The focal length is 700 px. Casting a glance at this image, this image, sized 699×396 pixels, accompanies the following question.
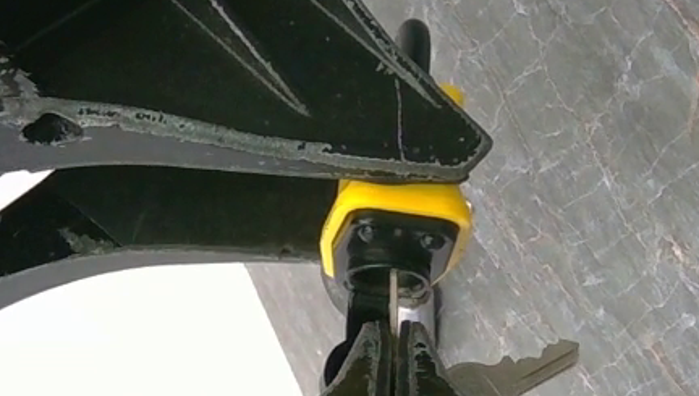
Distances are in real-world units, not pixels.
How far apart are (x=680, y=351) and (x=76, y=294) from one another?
0.617 m

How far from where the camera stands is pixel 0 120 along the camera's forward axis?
11.4 cm

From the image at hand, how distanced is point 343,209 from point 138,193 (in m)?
0.062

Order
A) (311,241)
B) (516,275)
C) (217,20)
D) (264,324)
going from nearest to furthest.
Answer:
(217,20)
(311,241)
(516,275)
(264,324)

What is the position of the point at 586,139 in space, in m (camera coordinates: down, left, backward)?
(-0.020, -0.083, -0.241)

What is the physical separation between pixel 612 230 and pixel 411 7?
0.436 feet

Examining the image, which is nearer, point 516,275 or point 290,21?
point 290,21

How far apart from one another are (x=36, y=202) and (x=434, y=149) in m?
0.099

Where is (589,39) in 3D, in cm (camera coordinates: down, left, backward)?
(-5.1, -7.8, -22.5)

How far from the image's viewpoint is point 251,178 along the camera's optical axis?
0.185 metres

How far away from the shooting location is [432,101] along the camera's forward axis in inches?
5.64

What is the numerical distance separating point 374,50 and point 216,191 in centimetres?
6.1

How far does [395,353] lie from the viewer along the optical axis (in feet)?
0.395

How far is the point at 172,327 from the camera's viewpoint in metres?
0.730

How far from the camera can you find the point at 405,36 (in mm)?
170

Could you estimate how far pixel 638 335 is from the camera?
248 millimetres

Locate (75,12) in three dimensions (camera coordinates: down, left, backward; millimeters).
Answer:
(-34, 51, -137)

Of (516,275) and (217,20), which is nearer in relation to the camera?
(217,20)

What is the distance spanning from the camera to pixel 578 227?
25.9 centimetres

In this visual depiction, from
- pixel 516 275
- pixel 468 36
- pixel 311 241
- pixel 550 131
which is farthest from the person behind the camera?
pixel 516 275

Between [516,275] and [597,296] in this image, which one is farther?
[516,275]

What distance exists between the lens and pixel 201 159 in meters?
0.132
